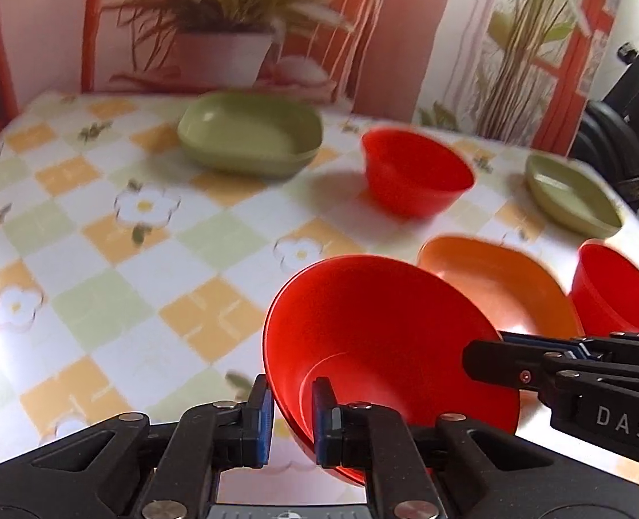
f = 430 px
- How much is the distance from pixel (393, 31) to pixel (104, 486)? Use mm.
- Roughly 703 mm.
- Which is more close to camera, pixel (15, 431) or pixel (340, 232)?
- Pixel (15, 431).
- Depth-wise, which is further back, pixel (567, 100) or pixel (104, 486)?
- Pixel (567, 100).
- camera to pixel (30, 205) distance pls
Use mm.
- Roughly 327 mm.
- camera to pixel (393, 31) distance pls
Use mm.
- Roughly 612 mm.
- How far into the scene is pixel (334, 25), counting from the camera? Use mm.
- Roughly 586 mm.
